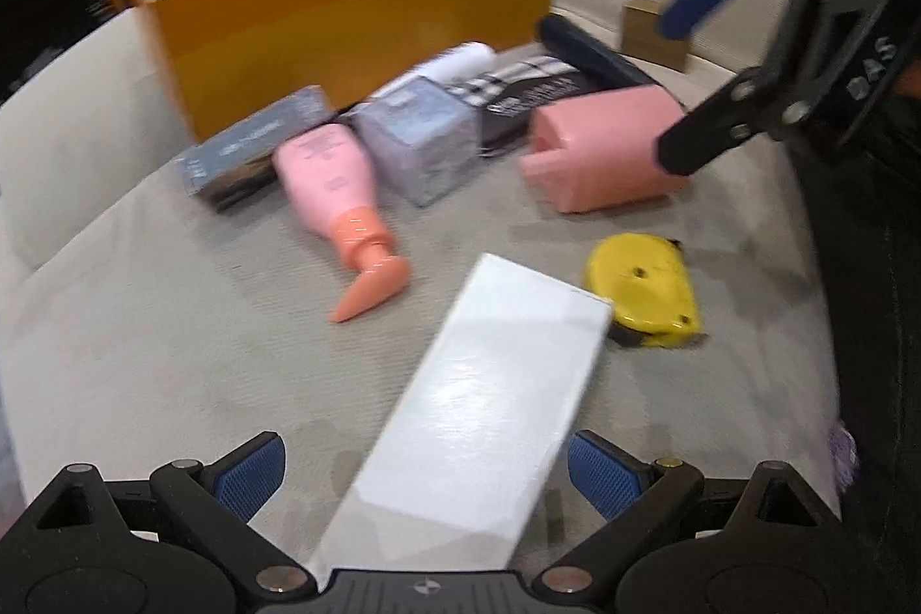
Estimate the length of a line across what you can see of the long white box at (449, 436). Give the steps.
True size ≈ 5.8 cm
Endpoints: (395, 406), (543, 488)
Size in the image = √((543 − 395)² + (488 − 406)²) = 169 px
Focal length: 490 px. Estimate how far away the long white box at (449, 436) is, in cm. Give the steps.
Depth = focal length × true size ÷ size in the image = 490 × 5.8 ÷ 169 = 16.8 cm
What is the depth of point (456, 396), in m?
0.169
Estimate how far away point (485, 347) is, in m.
0.178
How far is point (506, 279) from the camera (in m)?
0.193
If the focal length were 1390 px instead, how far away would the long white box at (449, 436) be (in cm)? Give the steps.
Depth = focal length × true size ÷ size in the image = 1390 × 5.8 ÷ 169 = 47.7 cm
